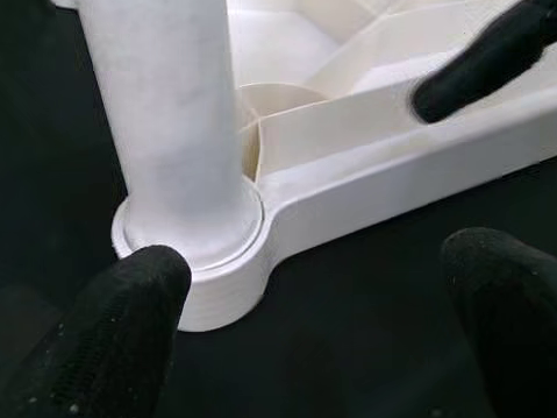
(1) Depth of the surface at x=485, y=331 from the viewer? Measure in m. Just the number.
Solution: 0.085
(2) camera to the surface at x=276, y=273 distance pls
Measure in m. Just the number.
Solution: 0.252
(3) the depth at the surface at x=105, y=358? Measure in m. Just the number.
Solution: 0.068
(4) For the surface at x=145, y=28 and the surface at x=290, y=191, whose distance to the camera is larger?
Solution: surface at x=290, y=191
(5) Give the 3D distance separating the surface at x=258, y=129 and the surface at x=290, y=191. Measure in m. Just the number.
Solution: 0.032
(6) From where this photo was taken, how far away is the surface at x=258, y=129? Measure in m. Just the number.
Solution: 0.221
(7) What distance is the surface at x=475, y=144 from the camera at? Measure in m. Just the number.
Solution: 0.254
